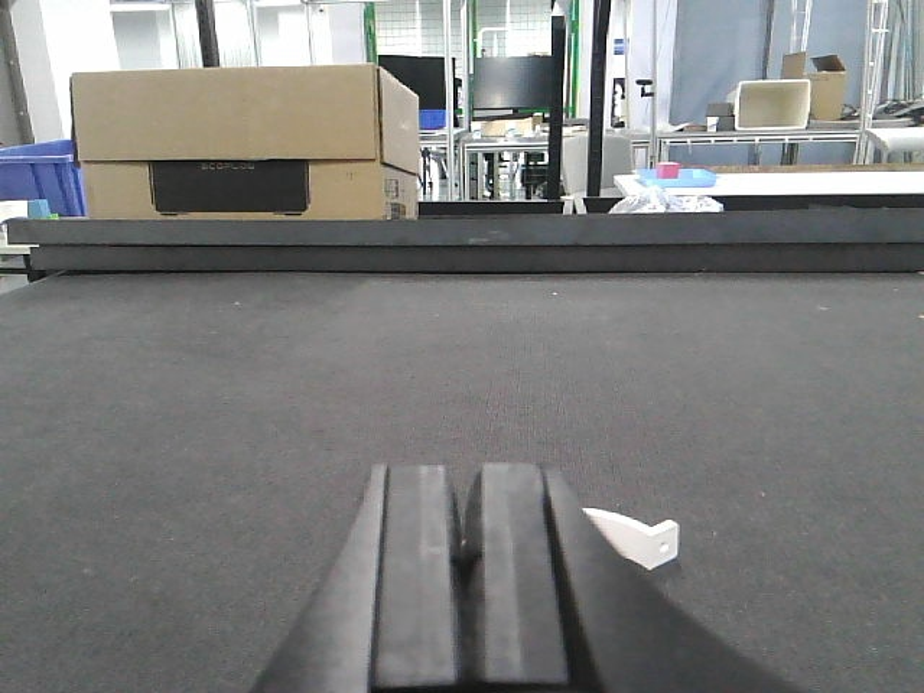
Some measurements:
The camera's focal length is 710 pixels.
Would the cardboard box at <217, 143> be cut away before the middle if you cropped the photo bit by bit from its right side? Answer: no
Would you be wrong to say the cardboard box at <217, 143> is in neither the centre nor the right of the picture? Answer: no
